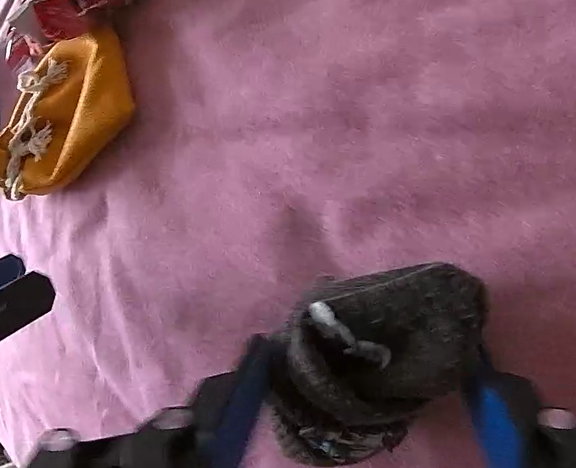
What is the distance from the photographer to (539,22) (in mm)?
108

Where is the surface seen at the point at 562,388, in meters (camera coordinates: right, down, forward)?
(0.088, 0.052, 0.105)

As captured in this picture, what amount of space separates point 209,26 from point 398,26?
9.6 cm

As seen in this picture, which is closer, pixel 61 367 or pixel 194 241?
pixel 194 241

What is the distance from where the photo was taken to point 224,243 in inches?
6.61

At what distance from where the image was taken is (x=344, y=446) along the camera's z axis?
0.105m

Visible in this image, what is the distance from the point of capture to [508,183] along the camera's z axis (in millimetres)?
116

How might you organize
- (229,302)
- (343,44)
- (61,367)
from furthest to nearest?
1. (61,367)
2. (229,302)
3. (343,44)

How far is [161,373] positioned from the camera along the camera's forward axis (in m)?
0.189

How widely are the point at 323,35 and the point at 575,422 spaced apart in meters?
0.155

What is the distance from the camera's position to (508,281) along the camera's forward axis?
11.5 centimetres

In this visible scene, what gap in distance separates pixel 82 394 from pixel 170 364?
4.29 inches

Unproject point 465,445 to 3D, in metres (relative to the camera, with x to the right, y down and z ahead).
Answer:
(0.059, 0.075, 0.120)

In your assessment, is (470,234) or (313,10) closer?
(470,234)

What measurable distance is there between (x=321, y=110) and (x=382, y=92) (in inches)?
0.95

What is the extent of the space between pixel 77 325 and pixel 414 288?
0.224 metres

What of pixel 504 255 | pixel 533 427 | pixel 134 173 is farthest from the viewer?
pixel 134 173

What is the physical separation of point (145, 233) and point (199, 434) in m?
0.135

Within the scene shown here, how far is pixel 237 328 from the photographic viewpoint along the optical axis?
164mm

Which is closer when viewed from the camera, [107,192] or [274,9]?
[274,9]

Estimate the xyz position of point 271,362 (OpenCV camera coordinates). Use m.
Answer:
(-0.005, 0.036, 0.110)

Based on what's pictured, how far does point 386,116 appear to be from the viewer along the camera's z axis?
0.445ft

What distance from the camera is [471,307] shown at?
3.52 inches
